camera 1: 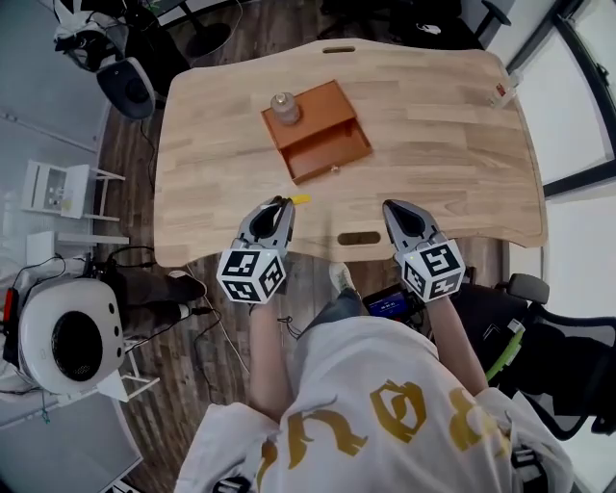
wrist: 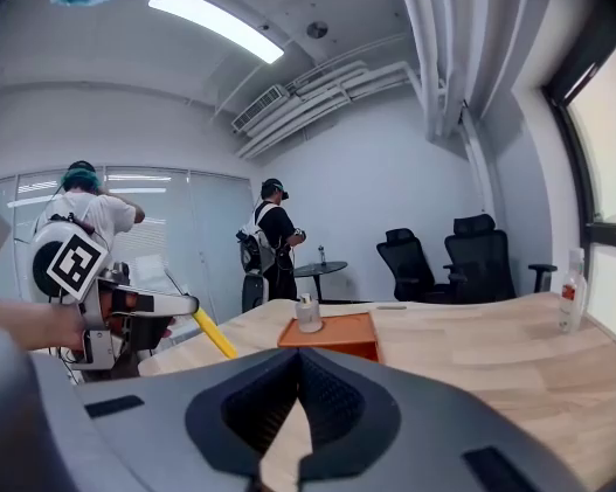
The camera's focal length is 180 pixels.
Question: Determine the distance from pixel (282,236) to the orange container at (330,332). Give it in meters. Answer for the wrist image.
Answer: About 1.04 metres.

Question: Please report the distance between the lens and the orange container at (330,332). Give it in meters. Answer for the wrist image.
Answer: Estimated at 0.42 metres.

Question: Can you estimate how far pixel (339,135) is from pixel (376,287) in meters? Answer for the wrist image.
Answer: Estimated: 2.15 metres.

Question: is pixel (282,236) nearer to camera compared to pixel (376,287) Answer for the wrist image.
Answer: Yes

